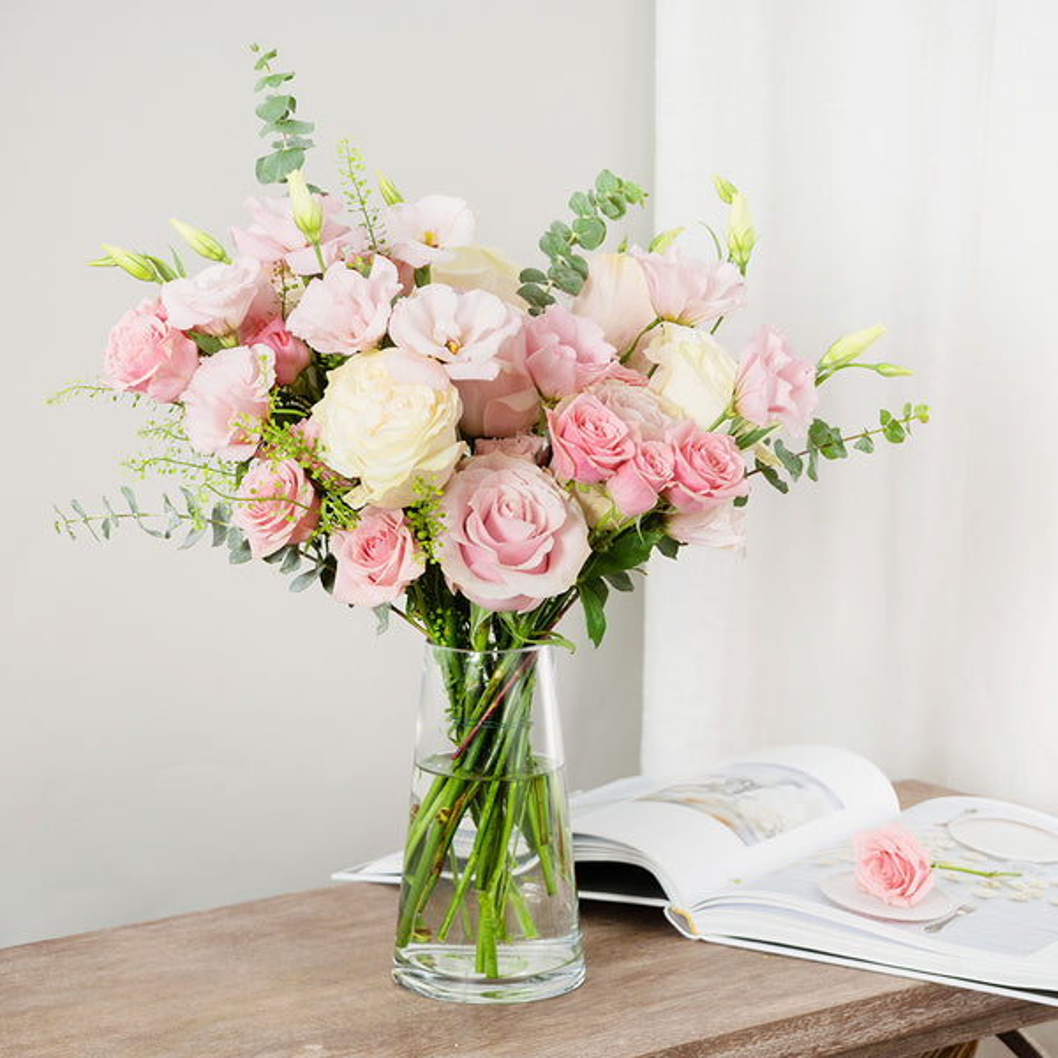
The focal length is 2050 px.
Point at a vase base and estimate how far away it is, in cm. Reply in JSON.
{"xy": [501, 988], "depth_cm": 117.2}
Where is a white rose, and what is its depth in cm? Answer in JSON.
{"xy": [387, 431], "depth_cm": 105.2}
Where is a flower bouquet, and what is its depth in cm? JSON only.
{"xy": [466, 475], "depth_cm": 110.5}
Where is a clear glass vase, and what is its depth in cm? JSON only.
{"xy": [489, 836], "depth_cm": 117.1}
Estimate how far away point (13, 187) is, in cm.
138.1
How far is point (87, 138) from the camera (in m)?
1.407
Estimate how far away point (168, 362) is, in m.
1.099
